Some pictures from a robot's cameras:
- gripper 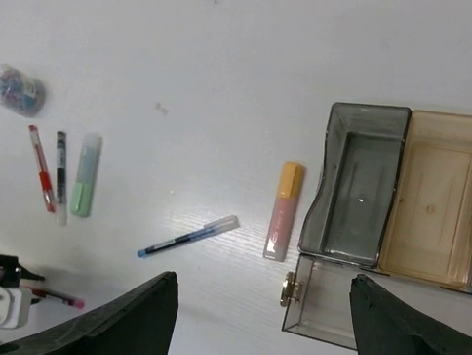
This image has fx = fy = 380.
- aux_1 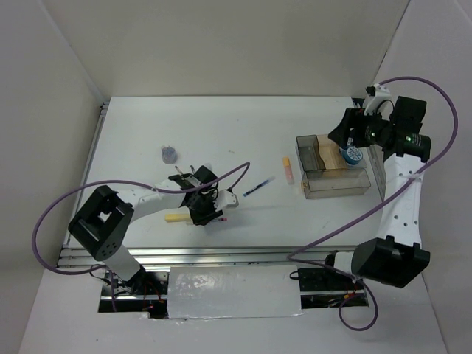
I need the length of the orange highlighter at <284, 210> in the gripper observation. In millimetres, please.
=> 115 mm.
